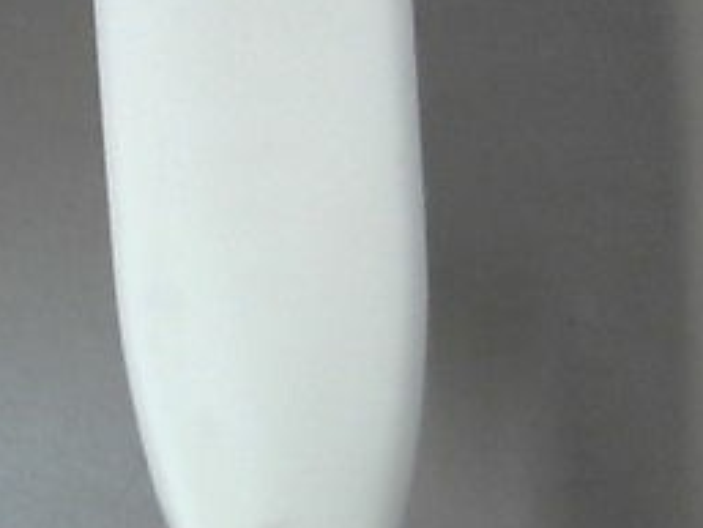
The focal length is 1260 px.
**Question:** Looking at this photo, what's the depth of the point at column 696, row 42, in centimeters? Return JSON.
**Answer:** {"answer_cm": 31.3}

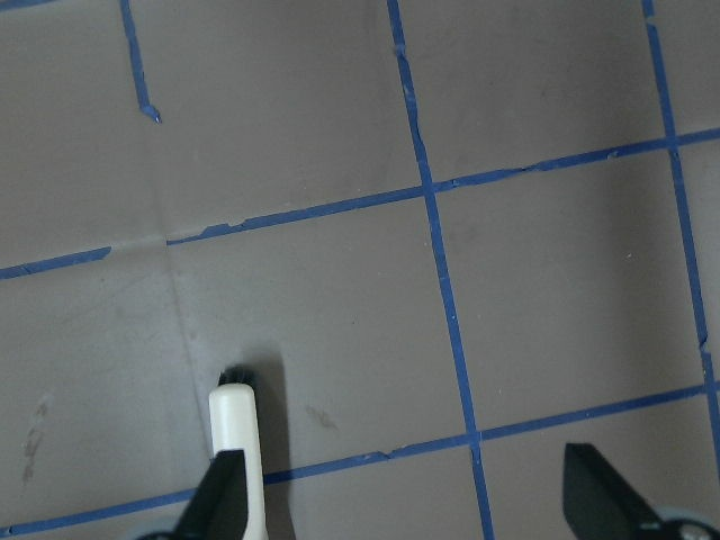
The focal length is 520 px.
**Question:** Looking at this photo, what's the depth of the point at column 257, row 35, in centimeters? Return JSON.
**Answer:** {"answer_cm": 47.8}

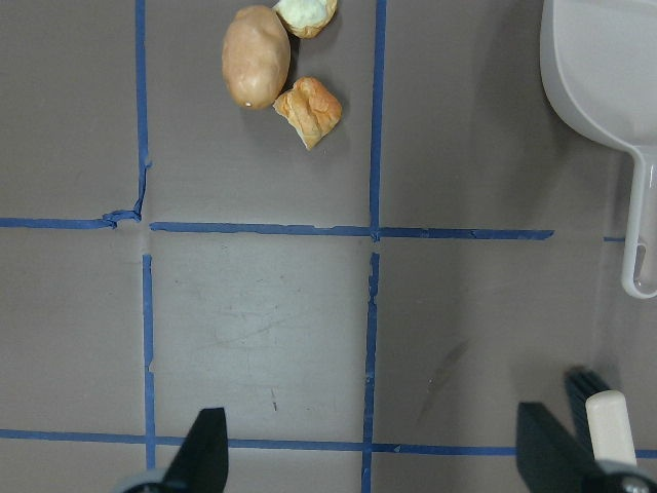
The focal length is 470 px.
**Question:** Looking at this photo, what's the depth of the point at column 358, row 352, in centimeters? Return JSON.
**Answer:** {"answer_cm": 50.7}

